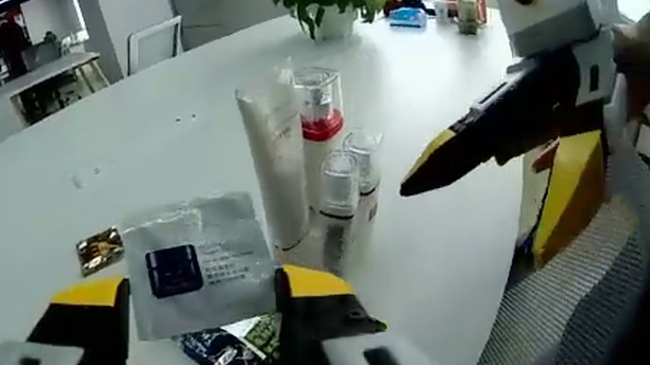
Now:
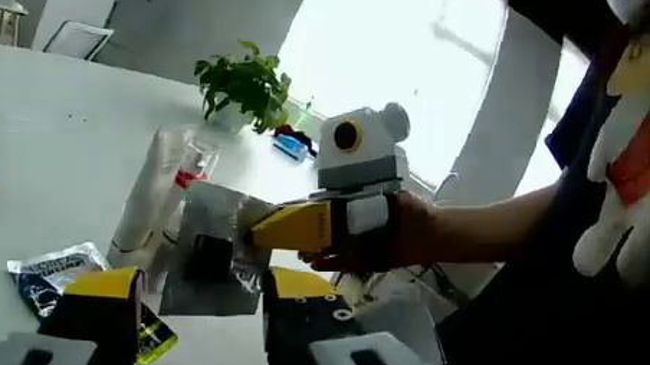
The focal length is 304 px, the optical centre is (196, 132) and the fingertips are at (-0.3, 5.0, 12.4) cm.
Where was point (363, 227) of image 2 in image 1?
[589, 92]
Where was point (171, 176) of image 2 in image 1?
[296, 136]
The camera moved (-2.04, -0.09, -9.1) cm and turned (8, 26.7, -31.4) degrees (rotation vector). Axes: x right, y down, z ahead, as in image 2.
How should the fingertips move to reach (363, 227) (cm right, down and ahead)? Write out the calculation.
Same point in image 1: (589, 92)
Lens distortion: too large to triangulate
Depth ≈ 16.0 cm
Right of the camera ≈ 10.2 cm
Down from the camera ≈ 5.9 cm
Offset = (right, down, depth) − fingertips = (10.2, 5.9, 16.0) − (-0.3, 5.0, 12.4) = (10.5, 0.9, 3.6) cm
Would the fingertips close on that exact spot? no
